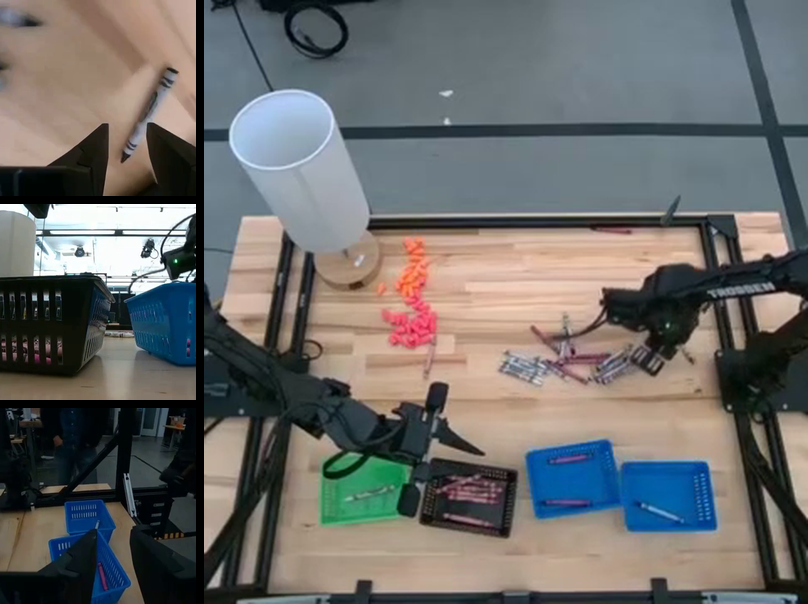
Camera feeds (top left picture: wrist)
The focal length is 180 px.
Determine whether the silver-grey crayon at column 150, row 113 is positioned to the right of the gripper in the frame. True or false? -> true
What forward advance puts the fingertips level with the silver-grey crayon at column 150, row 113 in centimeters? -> approximately 3.4 cm
